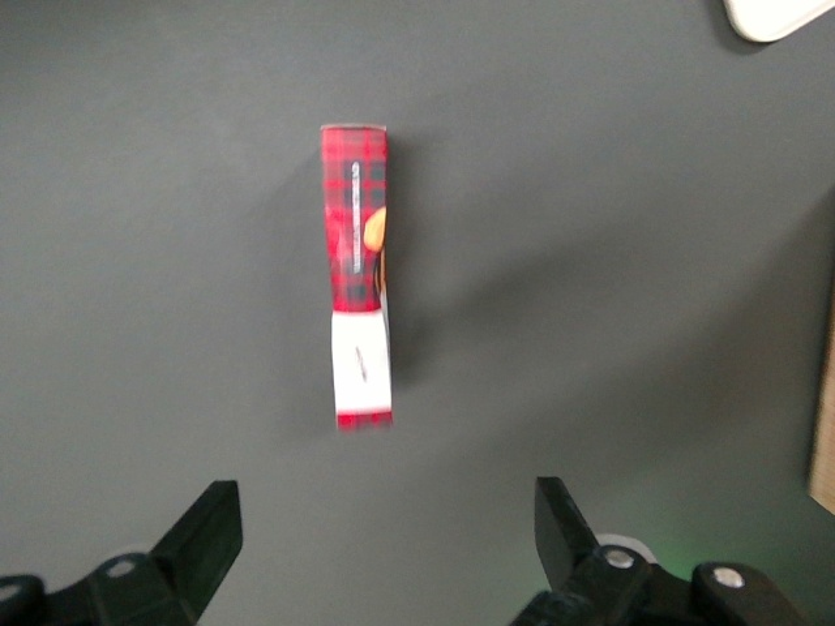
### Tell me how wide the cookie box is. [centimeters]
3.6 cm.

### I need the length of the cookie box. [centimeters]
20.2 cm.

